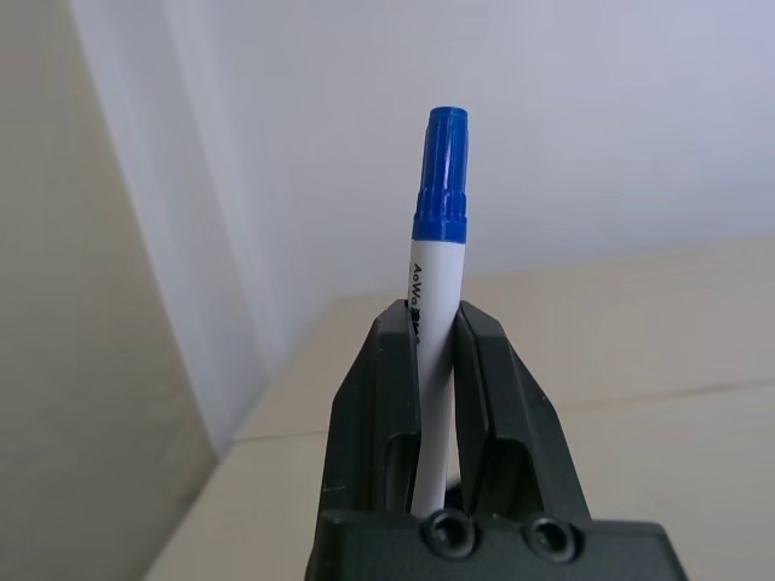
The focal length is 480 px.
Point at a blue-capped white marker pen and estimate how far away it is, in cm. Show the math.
Position in the image: (440, 218)
Endpoints: (411, 309), (456, 313)
Apparent size = sqrt((456 - 411)^2 + (313 - 309)^2) = 45 px
Actual size: about 1.2 cm
Depth = focal length * actual size / apparent size = 480 * 1.2 / 45 = 12.8 cm
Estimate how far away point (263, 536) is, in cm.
42.5
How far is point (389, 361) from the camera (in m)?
0.100
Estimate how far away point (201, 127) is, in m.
0.992
